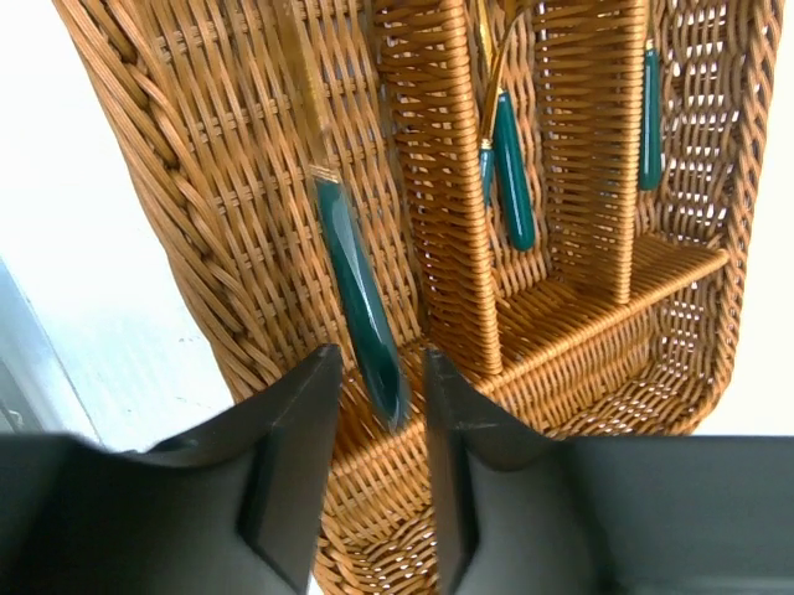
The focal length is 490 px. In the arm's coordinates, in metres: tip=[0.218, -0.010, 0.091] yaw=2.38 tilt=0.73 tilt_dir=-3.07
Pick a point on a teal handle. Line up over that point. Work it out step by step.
Teal handle: pixel (514, 189)
Going straight down, the gripper lands at: (294, 286)
Offset right in the image ≈ 0.109 m
Offset up in the image ≈ 0.036 m
Image right, in the arm's axes = (cos(yaw), sin(yaw)) = (cos(2.38), sin(2.38)) = (-0.724, 0.690)
Image up, in the arm's axes = (-sin(yaw), cos(yaw)) = (-0.690, -0.724)
Move = offset right × image right + offset up × image up = 0.109 × (-0.724, 0.690) + 0.036 × (-0.690, -0.724) = (-0.104, 0.049) m
Goal = tip + move = (0.218, -0.010) + (-0.104, 0.049) = (0.114, 0.039) m
Distance to move = √((-0.104)² + 0.049²) = 0.115 m
Lined up before moving (within 0.02 m)? 0.115 ≥ 0.02, so no
